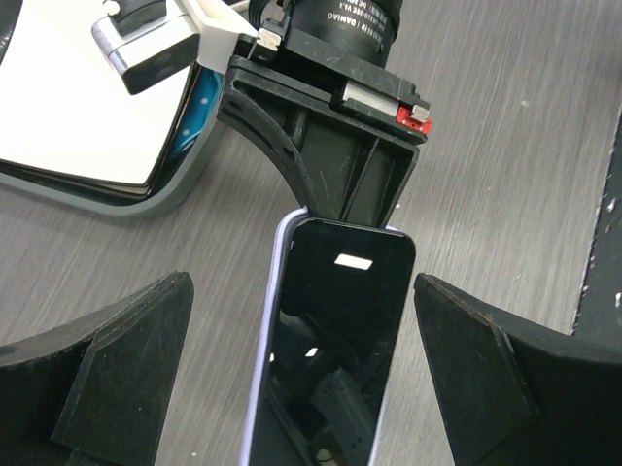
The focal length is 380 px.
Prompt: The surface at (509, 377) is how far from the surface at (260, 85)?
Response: About 144 mm

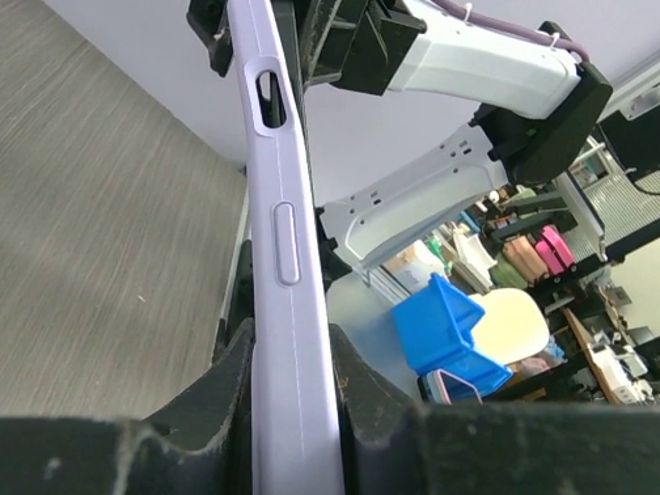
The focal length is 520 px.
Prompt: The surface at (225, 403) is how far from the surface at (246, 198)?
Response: About 735 mm

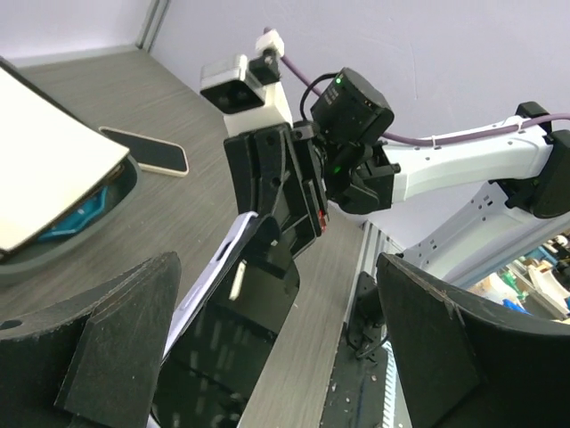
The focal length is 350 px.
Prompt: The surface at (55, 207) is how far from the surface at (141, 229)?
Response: About 133 mm

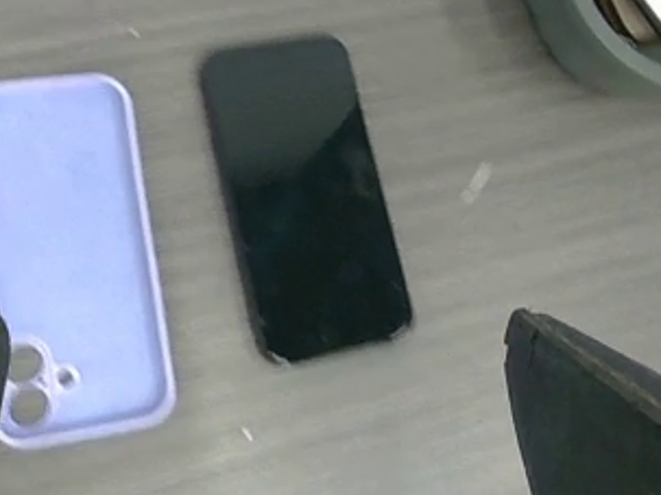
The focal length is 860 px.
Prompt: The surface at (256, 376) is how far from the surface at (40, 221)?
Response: About 114 mm

